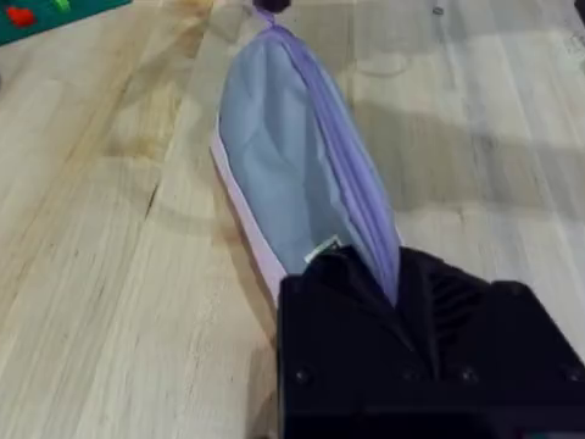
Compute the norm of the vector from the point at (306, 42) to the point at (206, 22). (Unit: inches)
Just about 3.7 in.
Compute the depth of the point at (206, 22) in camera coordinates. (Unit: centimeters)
Estimated at 41.1 cm.
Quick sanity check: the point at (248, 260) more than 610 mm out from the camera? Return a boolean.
false
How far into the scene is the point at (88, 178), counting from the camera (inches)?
Looks like 11.6 in.
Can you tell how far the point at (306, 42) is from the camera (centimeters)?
41.1 cm from the camera.
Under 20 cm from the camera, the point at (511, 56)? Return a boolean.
false
